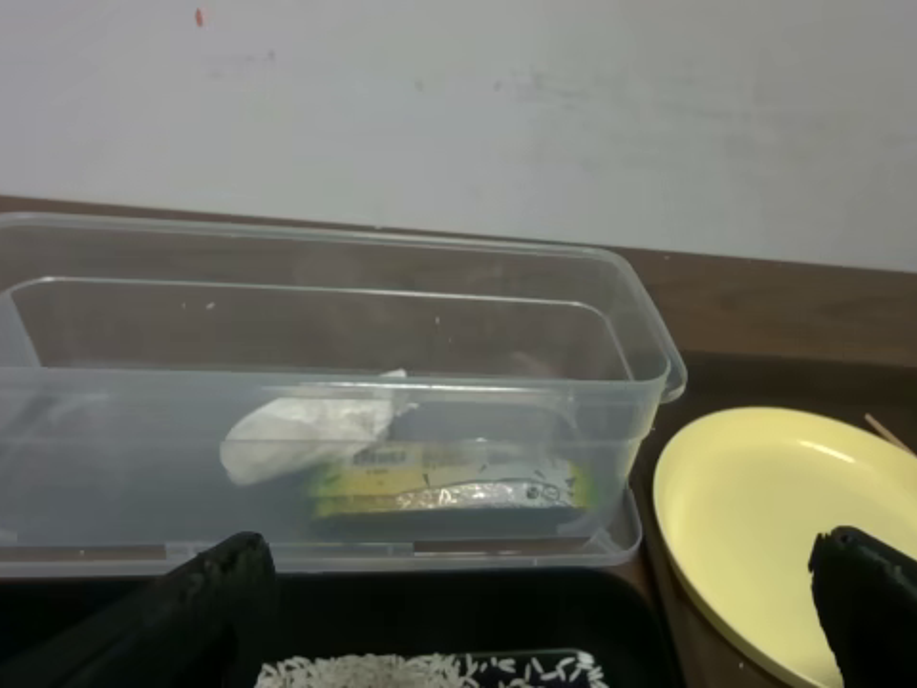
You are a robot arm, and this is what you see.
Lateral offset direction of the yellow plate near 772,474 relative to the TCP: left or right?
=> My answer: right.
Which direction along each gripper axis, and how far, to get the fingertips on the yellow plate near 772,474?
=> It's 13.4 cm to the right, 15.2 cm down and 21.7 cm forward.
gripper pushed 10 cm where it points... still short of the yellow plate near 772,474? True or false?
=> True
